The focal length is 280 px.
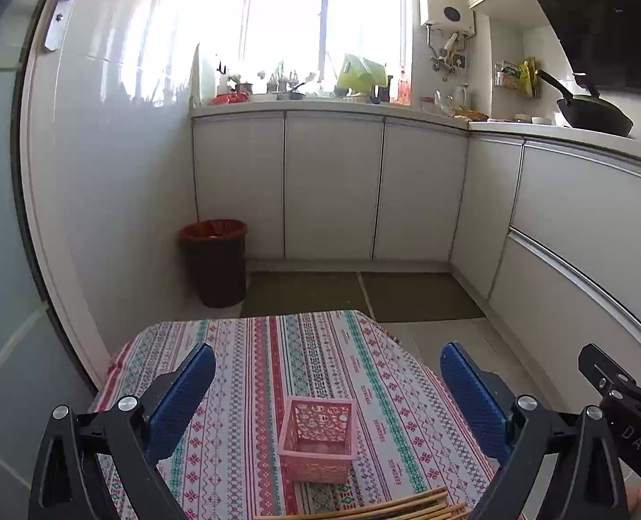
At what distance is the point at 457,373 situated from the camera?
0.090 m

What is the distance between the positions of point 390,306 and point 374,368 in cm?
66.1

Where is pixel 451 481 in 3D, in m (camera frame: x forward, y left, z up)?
(0.244, -0.169, -0.289)

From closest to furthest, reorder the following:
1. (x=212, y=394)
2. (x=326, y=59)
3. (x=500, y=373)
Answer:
(x=212, y=394)
(x=500, y=373)
(x=326, y=59)

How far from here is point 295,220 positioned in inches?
46.84

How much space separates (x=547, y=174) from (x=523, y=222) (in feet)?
0.634

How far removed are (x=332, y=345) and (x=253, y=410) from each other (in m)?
0.196

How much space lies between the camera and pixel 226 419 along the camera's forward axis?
343 mm

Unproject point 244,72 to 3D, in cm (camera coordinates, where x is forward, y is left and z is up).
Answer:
(138.0, 47.4, 115.3)

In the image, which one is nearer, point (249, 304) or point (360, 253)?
point (249, 304)

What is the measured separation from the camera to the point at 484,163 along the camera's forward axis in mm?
938

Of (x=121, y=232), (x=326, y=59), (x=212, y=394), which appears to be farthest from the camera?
(x=326, y=59)

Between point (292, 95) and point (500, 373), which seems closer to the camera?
point (500, 373)

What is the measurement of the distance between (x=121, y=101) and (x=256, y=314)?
0.860 meters

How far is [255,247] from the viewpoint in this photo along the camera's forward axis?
1.240 metres

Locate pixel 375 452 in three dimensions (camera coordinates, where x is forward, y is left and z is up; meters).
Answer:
(0.303, -0.072, -0.258)

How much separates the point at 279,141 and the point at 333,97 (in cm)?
70.9

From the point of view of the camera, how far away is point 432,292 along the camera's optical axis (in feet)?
3.865

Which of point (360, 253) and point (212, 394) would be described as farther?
point (360, 253)

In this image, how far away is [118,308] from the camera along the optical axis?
1.948 ft

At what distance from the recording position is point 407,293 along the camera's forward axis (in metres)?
1.177

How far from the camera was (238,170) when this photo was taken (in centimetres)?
108.6

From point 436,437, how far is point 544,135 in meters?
0.837
